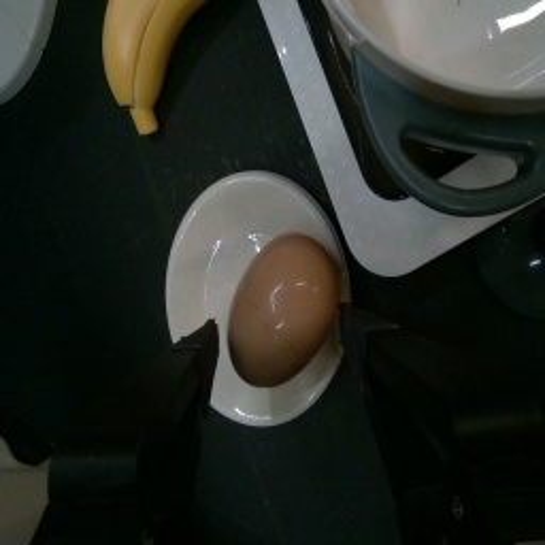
How far does the spot at pixel (507, 441) lie from the point of view of this shot? Round it.
=> Estimated at 7cm.
What's the depth to the spot at pixel (92, 490)? Round it.
=> Roughly 7cm from the viewpoint.
Depth reading at the spot at pixel (133, 458)? Round it.
=> Somewhere near 7cm.
